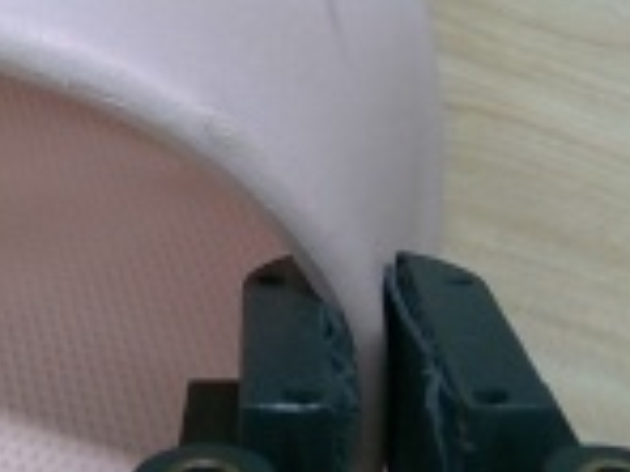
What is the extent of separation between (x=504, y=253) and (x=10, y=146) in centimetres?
9.4

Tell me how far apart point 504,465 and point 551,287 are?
0.11 meters

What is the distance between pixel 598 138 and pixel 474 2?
0.141 feet

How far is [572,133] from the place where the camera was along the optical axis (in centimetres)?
19.9

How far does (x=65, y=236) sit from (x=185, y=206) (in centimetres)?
2.1

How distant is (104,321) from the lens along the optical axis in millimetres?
149

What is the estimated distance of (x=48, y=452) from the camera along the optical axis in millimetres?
131

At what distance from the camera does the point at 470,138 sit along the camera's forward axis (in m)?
0.19

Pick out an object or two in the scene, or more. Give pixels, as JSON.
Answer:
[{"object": "slipper", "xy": [83, 146]}]

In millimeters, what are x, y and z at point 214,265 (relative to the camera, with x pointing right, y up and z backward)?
(-18, -5, -160)

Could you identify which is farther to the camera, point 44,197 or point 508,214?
point 508,214

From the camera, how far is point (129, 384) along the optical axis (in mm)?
142

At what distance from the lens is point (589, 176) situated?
7.65 inches

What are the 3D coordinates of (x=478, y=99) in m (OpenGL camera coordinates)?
(0.035, 0.029, -0.200)

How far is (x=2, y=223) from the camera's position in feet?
0.51

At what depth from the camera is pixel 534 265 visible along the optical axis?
0.18 metres
